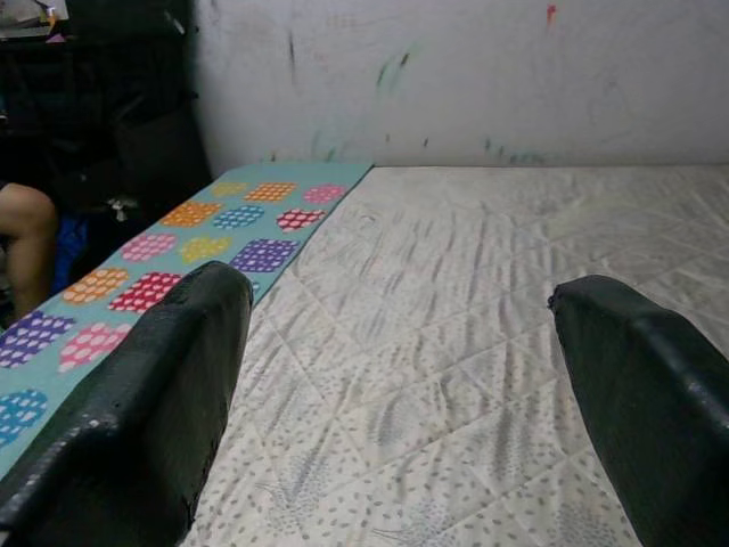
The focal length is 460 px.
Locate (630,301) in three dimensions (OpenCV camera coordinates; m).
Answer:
(0.048, 0.006, 0.083)

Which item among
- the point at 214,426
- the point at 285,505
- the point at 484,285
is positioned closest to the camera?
the point at 214,426

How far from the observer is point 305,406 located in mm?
632

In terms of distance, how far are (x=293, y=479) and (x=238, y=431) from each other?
0.11 metres

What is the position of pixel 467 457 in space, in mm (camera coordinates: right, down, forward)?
(119, 218, 537)

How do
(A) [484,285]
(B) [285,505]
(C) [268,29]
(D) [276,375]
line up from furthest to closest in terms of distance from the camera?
(C) [268,29]
(A) [484,285]
(D) [276,375]
(B) [285,505]

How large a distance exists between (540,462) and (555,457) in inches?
0.75

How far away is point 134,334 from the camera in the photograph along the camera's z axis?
6.8 cm

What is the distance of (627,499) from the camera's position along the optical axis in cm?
7.8

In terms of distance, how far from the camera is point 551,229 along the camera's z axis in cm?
98.3

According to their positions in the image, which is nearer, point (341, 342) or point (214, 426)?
point (214, 426)

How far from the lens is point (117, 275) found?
1.01 meters

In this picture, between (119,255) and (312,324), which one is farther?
(119,255)

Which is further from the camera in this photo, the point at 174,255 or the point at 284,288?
the point at 174,255

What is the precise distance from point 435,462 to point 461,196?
30.57 inches

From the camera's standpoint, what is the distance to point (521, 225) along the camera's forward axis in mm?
1016

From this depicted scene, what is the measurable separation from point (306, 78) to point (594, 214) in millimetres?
899

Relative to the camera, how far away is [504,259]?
2.948 ft

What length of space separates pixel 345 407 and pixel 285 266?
423 millimetres

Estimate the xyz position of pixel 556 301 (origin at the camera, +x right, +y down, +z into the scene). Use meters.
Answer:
(0.044, 0.007, 0.106)

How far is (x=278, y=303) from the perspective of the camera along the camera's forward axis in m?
0.86

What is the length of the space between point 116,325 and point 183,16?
100.9 centimetres

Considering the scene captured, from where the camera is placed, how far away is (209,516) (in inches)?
20.18
